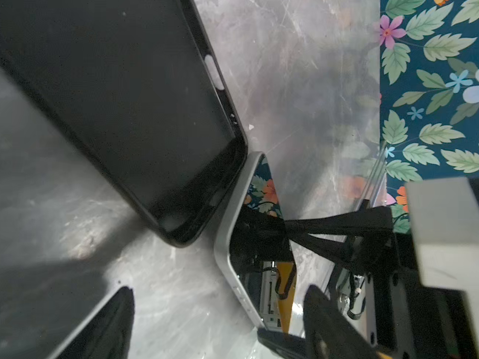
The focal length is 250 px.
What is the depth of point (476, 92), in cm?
46.2
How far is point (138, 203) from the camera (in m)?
0.109
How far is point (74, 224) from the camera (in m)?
0.090
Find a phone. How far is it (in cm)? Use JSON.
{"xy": [255, 260], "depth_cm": 15.1}
